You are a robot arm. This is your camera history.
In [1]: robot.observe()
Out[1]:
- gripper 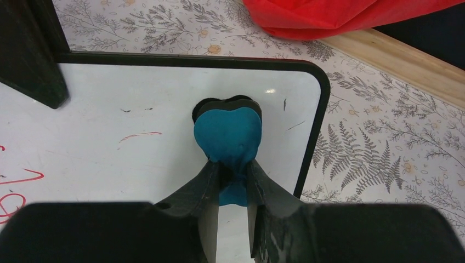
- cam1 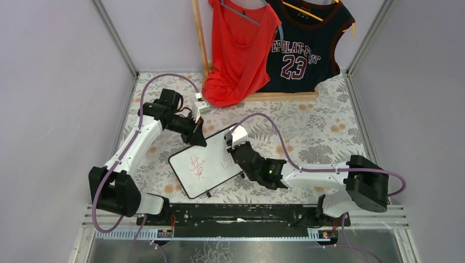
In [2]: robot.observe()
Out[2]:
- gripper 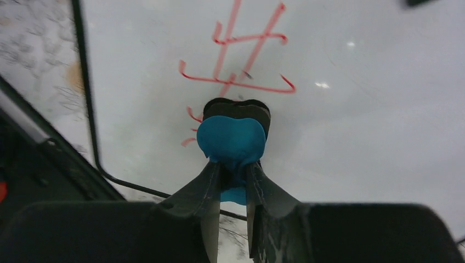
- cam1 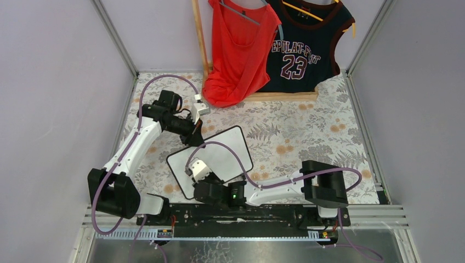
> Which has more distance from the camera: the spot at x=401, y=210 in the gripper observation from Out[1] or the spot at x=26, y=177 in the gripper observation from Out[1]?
Ranking the spot at x=26, y=177 in the gripper observation from Out[1] and the spot at x=401, y=210 in the gripper observation from Out[1] by depth, the farther comes out as the spot at x=26, y=177 in the gripper observation from Out[1].
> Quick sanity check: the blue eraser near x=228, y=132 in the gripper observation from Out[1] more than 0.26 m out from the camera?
Nope.
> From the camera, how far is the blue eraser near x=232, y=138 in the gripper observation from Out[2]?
Looking through the camera, the blue eraser near x=232, y=138 in the gripper observation from Out[2] is about 0.12 m away.
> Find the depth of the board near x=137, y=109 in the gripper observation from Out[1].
The range from the camera to the board near x=137, y=109 in the gripper observation from Out[1] is 0.14 m.
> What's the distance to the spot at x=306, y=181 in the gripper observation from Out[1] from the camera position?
The image puts the spot at x=306, y=181 in the gripper observation from Out[1] at a depth of 0.31 m.
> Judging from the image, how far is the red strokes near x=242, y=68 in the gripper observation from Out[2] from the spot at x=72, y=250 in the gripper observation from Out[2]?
From the red strokes near x=242, y=68 in the gripper observation from Out[2] to the spot at x=72, y=250 in the gripper observation from Out[2] it is 0.11 m.
